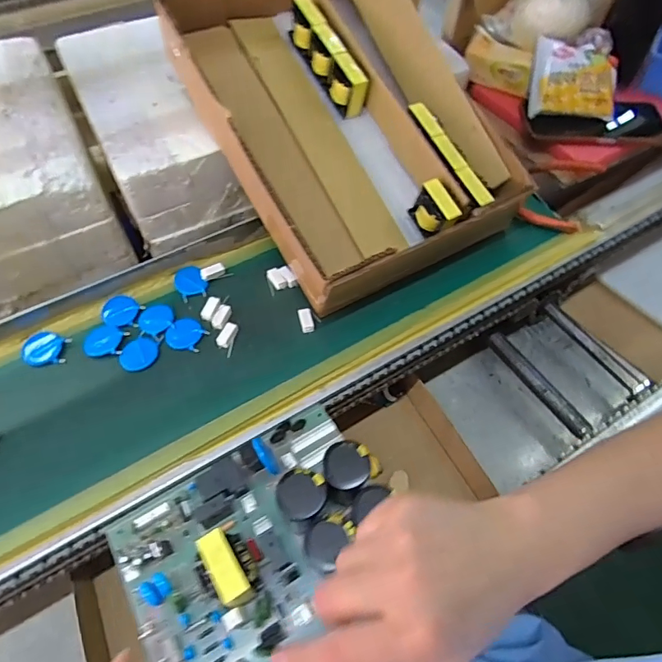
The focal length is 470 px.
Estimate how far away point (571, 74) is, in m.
0.530
